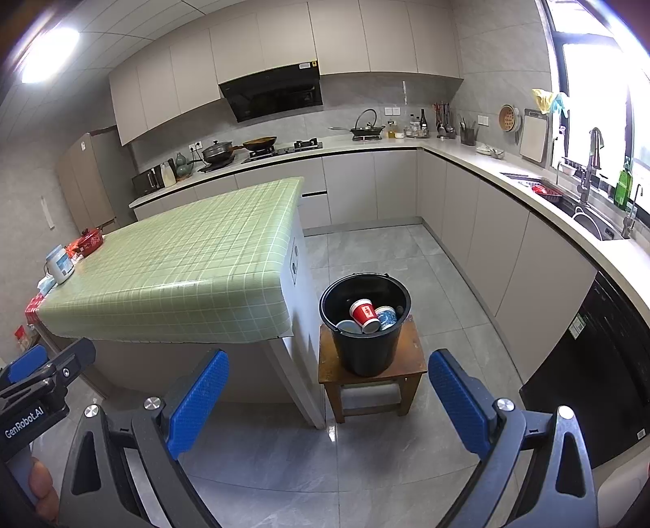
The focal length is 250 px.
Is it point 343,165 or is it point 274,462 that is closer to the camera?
point 274,462

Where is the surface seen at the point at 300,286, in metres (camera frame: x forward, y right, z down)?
(0.908, -0.101, 0.022)

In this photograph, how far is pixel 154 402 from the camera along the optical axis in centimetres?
6.8

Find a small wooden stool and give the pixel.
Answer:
(372, 375)

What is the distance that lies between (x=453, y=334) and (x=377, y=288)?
839 millimetres

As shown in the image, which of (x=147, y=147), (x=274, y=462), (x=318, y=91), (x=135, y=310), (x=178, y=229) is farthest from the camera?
(x=147, y=147)

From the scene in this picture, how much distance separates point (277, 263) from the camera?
0.478 m

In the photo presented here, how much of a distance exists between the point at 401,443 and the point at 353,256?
4.842 feet

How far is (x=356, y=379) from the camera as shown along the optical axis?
72.5 cm

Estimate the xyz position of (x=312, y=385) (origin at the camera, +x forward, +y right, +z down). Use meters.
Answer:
(0.832, -0.055, 0.374)

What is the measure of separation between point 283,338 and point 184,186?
2.090 meters

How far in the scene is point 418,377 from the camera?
0.760 meters

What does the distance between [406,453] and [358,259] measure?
1.463 meters

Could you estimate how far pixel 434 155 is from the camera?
5.258ft

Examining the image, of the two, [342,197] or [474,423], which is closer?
[474,423]

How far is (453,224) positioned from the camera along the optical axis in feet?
5.221

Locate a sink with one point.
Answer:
(593, 219)

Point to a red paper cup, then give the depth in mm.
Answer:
[364,314], 672 mm

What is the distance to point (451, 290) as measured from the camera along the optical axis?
5.104 feet

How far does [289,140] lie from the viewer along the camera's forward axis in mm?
2247

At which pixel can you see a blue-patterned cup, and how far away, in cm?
[386, 317], 67.8 cm
